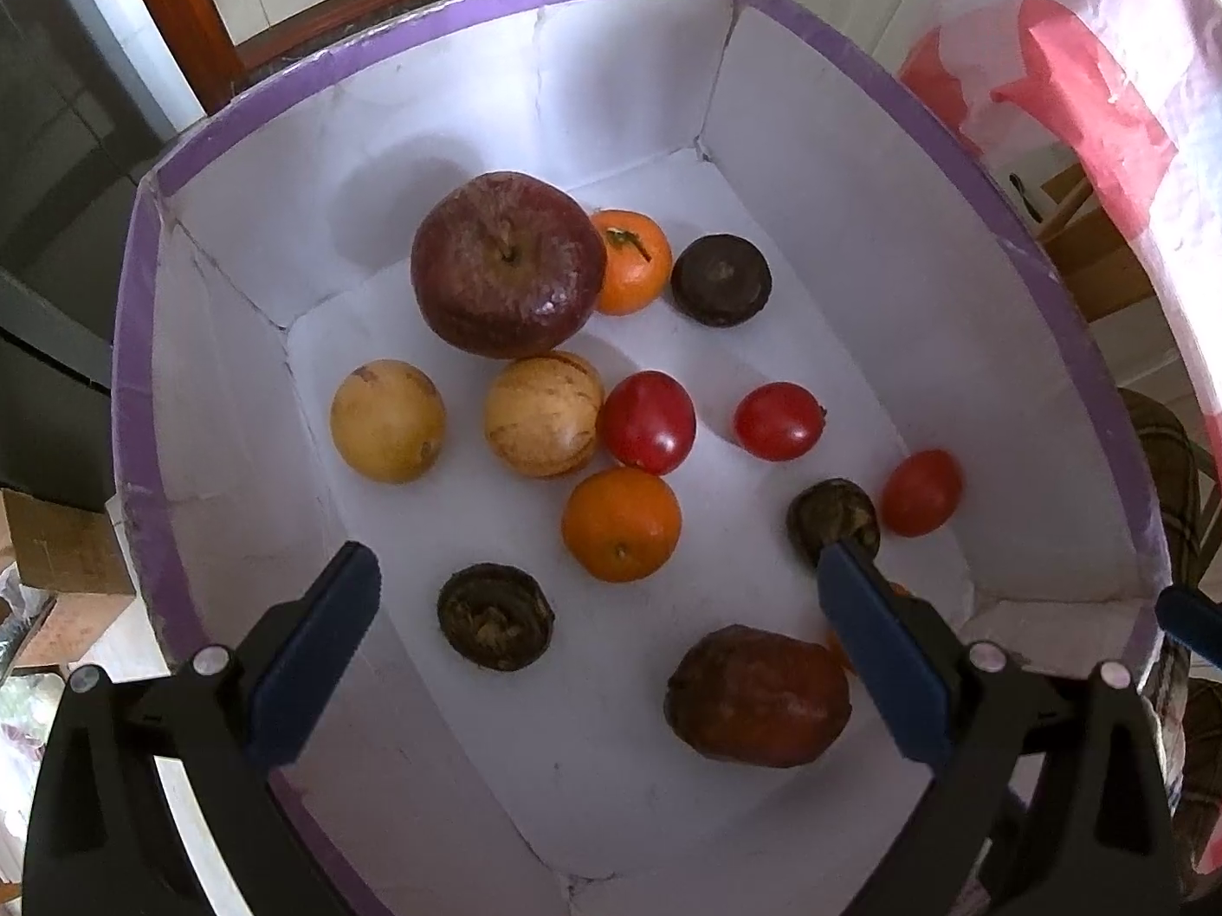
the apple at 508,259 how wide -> 6.1 centimetres
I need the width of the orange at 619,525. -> 3.9 centimetres
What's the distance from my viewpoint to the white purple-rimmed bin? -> 14.4 centimetres
